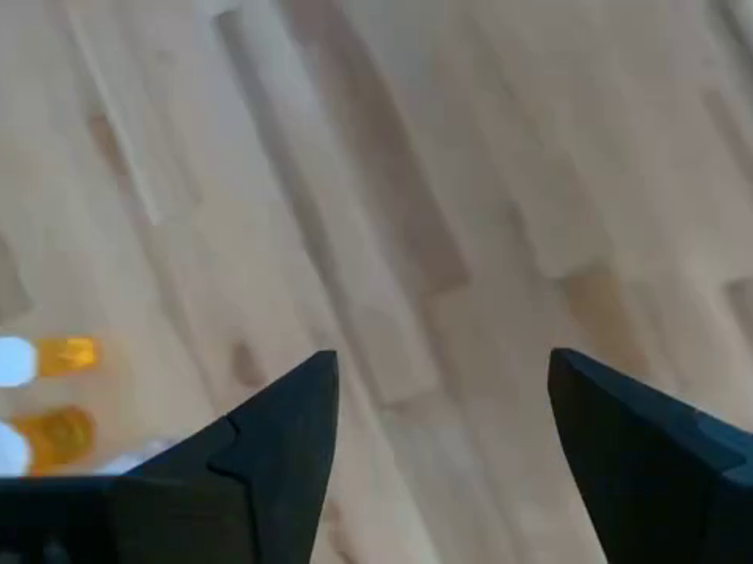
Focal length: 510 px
range to the white cap @ x=8, y=354 from gripper tips ... 0.271 metres.
